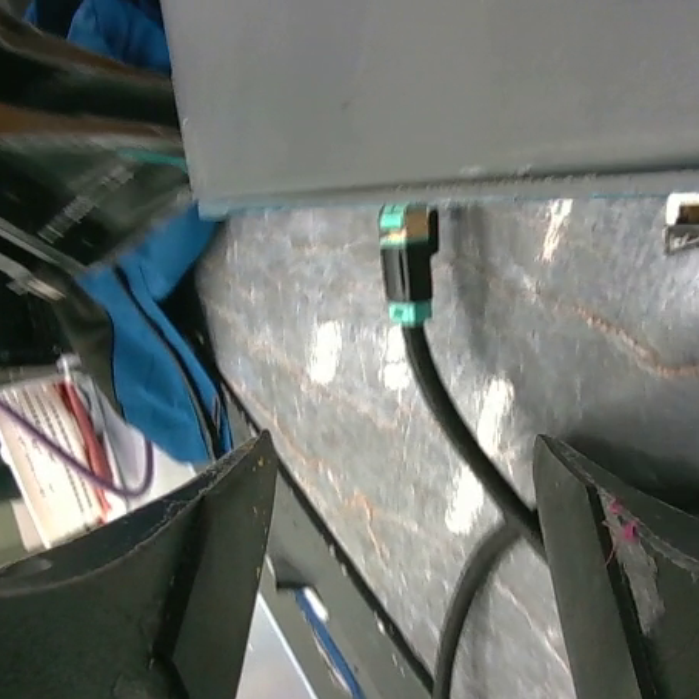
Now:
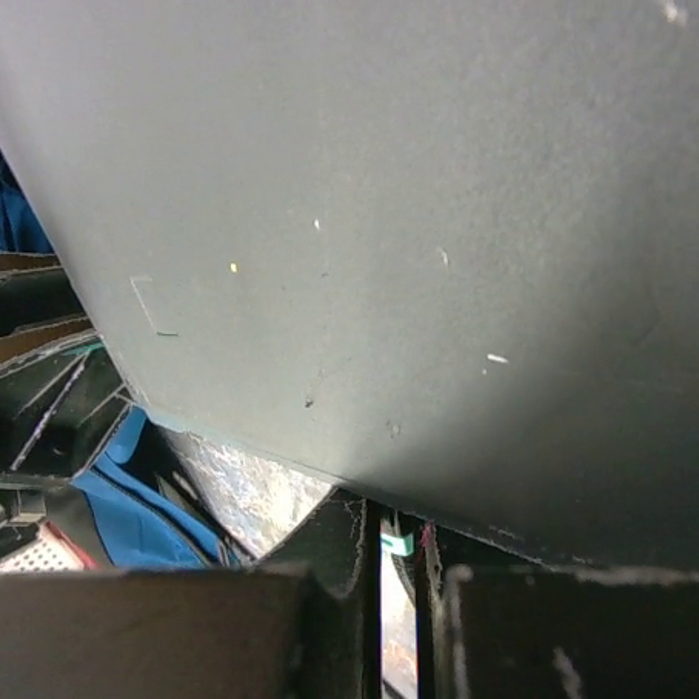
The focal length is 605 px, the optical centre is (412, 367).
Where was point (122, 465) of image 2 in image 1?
[157, 301]
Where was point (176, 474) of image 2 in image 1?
[197, 332]
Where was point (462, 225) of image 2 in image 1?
out of view
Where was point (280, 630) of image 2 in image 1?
on the gripper
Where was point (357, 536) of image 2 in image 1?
on the gripper
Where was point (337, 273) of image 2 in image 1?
out of view
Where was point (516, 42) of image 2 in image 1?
out of view
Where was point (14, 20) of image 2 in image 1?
out of view
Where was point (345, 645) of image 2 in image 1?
on the gripper
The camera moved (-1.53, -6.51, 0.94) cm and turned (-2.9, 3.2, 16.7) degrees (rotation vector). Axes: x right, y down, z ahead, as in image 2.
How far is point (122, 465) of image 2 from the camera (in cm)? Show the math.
In image 1: (157, 301)
Lens distortion: small
Without the rotation = (157, 301) rotated by (2.9, -3.2, -16.7) degrees = (103, 352)
Shift in y = 352 - 465 = -113 px
Pixels from centre = 352 - 367 = -15 px
Depth = (focal length · move down - pixels from centre · move ahead) / shift = (605 · (-6.51) - (-15) · 0.94) / (-113) = (-3938.55 - (-14.1)) / (-113) = -3924.45 / (-113) = 34.7 cm
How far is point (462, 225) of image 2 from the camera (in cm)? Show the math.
In image 1: out of view, so can't triangulate
Depth ≈ 6.7 cm
